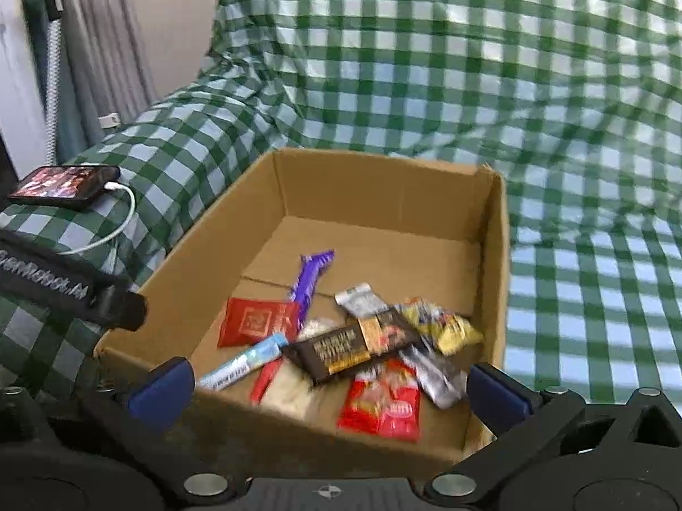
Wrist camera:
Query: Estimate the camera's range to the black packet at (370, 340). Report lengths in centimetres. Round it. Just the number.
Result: 35
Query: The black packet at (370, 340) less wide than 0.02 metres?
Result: No
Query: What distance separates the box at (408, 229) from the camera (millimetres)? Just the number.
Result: 522
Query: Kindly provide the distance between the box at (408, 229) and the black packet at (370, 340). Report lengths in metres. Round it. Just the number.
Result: 0.21
